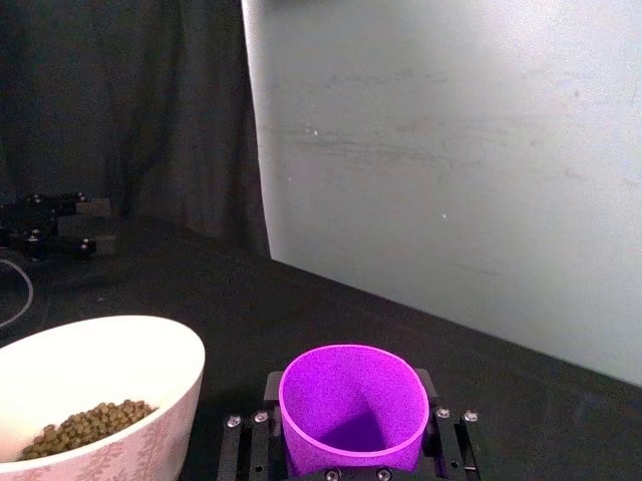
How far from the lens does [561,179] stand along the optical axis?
0.591 metres

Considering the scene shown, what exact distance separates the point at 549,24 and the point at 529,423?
0.545 metres

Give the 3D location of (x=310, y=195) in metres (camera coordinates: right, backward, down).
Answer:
(-0.024, -0.942, -0.108)

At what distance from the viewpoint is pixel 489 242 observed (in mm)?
684

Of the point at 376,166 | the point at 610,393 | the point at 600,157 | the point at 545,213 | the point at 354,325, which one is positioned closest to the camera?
the point at 610,393

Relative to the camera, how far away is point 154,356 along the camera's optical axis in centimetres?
27.7

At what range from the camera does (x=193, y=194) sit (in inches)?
38.06

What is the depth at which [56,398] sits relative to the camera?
0.258 metres

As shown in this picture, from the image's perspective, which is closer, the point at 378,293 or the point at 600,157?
the point at 600,157

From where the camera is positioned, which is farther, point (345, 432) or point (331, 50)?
point (331, 50)

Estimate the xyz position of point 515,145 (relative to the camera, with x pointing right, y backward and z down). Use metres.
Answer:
(0.308, -0.622, -0.151)

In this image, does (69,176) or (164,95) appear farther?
(164,95)

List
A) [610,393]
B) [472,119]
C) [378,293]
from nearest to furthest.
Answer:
[610,393] → [472,119] → [378,293]

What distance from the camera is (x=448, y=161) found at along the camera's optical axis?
27.51 inches

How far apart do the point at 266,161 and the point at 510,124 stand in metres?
0.591

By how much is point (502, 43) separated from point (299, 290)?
48.8 centimetres

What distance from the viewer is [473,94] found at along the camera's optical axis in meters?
0.646

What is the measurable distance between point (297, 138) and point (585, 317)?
66.9 centimetres

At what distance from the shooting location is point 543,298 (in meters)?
0.648

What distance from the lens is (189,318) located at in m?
0.450

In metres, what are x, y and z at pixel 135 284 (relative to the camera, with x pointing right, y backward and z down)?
(-0.249, -0.531, 0.058)

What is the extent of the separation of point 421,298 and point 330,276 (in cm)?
24.3

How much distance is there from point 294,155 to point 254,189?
0.416ft
